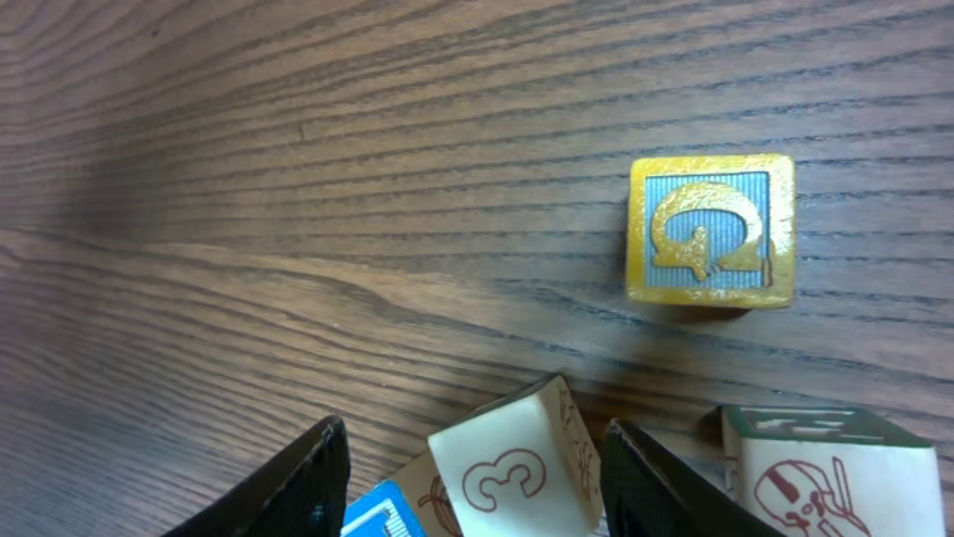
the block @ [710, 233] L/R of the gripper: Right.
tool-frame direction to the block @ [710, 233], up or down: Up.
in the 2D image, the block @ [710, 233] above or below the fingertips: Above.
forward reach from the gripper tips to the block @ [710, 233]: 16 millimeters.
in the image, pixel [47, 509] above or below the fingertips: Below.
